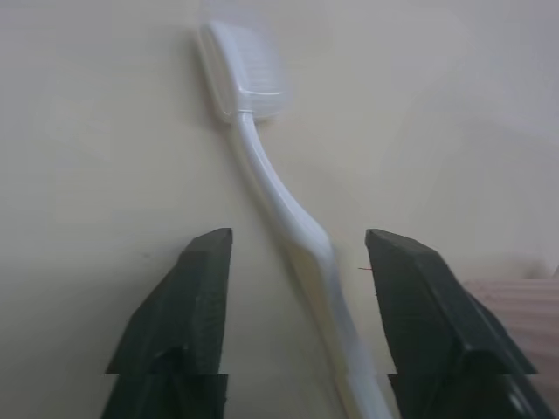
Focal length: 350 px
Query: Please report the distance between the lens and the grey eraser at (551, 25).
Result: I don't see a grey eraser.
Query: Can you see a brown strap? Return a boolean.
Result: False
